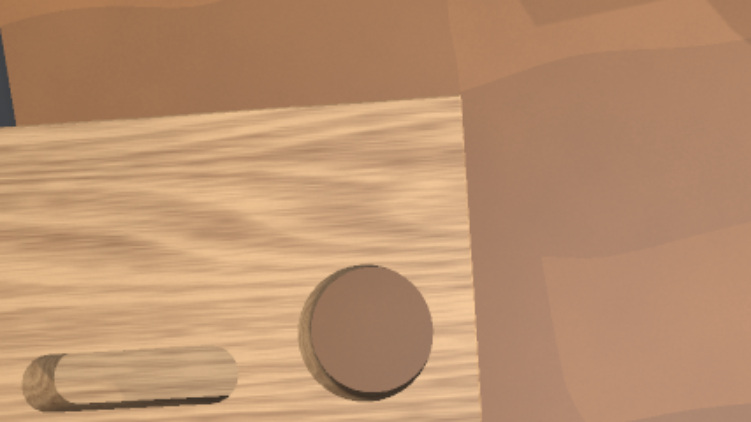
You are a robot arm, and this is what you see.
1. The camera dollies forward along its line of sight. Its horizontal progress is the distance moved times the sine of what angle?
9 degrees
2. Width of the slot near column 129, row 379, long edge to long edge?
1.3 cm
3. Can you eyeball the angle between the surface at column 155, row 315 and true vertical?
90 degrees
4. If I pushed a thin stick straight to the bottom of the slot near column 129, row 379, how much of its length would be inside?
1.2 cm
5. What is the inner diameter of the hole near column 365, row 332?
3.0 cm
